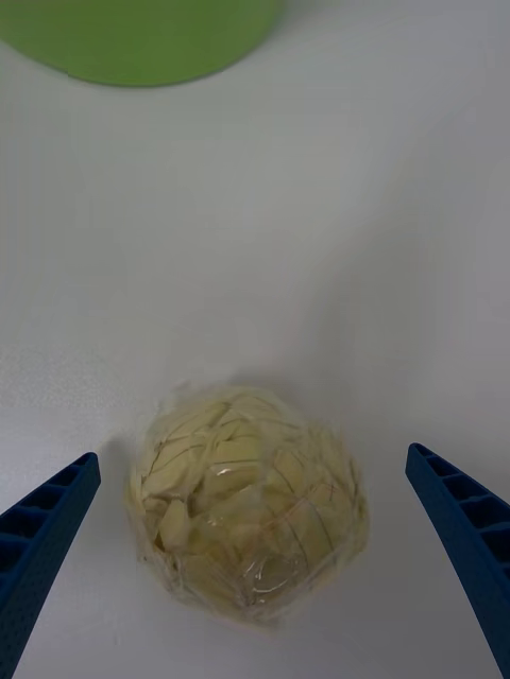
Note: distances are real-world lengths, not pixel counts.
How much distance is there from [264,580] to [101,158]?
152 millimetres

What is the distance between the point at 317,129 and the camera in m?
0.17

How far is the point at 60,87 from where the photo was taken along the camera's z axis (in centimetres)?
15.9

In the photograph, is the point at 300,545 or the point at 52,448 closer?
the point at 300,545

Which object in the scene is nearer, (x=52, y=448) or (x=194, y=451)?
(x=194, y=451)

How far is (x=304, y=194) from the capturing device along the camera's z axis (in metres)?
0.17

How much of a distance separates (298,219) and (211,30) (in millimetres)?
74

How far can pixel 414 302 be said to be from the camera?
0.17m

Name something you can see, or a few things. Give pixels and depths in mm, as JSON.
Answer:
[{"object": "trash", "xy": [250, 504], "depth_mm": 97}]

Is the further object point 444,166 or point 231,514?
point 444,166

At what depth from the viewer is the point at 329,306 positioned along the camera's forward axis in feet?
0.54

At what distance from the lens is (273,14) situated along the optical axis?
169 millimetres

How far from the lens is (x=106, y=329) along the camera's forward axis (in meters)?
0.15

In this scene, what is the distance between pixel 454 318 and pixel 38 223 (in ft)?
0.54

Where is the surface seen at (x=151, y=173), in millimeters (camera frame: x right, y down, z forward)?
(-38, -65, 160)

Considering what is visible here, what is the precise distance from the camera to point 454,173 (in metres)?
0.18

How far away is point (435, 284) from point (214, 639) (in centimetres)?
15.7

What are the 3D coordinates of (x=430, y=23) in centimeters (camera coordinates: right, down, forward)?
(8.2, -14.5, 18.8)
